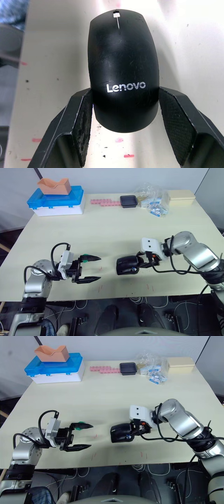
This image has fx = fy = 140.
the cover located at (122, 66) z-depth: 89 mm
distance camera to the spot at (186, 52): 174 mm
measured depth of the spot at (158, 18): 184 mm
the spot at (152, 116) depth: 97 mm
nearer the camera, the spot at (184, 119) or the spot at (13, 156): The spot at (184, 119)
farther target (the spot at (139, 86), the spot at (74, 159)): The spot at (139, 86)
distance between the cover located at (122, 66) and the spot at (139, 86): 17 mm
